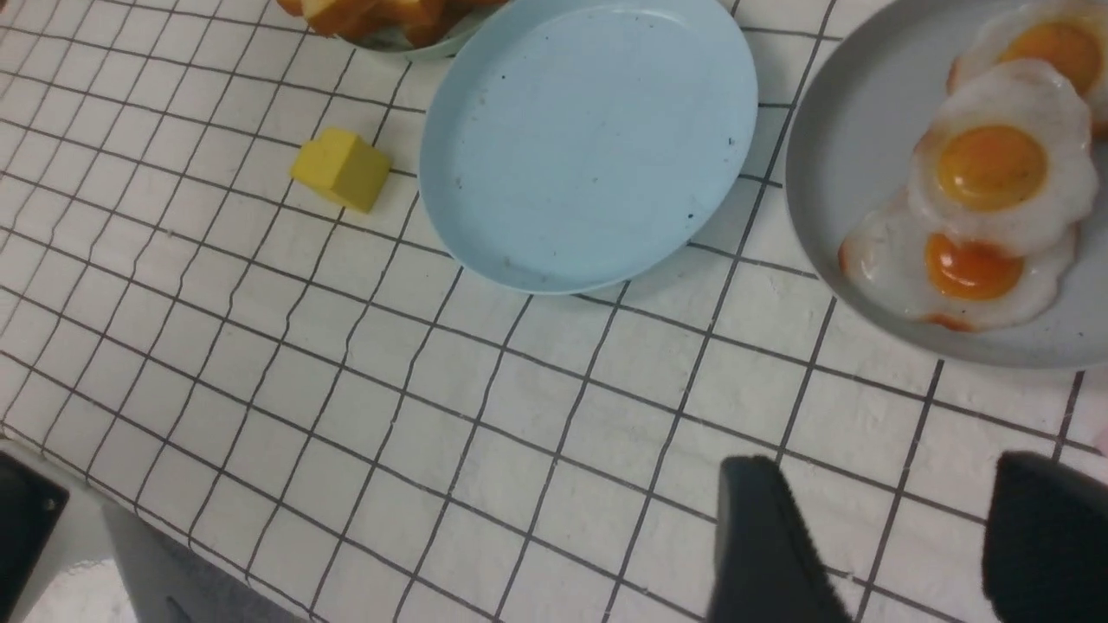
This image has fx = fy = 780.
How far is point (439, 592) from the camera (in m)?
0.38
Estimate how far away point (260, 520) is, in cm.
43.4
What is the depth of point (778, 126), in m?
0.39
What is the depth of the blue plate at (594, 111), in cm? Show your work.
Actual span ≈ 18.3 cm
Edges: (421, 147), (748, 147)
Apparent span = 748 − 421 = 327 px
Distance = focal length × actual span ÷ apparent span = 780 × 18.3 ÷ 327 = 43.7 cm
